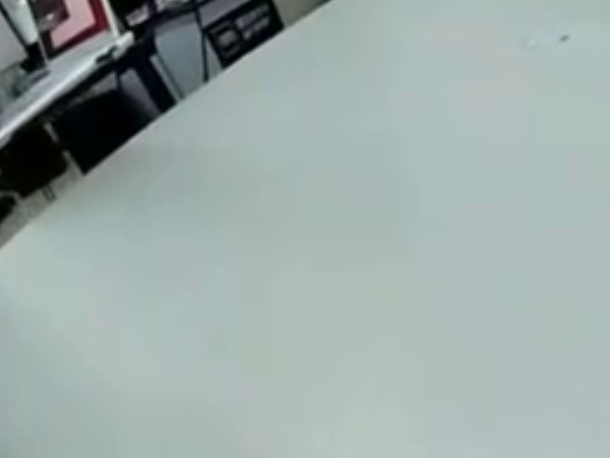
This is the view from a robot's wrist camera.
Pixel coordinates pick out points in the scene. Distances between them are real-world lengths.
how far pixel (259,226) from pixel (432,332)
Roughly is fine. 15cm.
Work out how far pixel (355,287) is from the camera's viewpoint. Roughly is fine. 25cm.
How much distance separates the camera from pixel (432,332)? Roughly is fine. 21cm.
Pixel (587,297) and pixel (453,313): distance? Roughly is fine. 6cm.
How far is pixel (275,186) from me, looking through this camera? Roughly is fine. 37cm.
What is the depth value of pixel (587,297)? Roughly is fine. 19cm.
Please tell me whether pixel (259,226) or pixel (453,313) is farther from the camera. Pixel (259,226).
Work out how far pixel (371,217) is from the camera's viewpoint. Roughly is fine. 29cm.
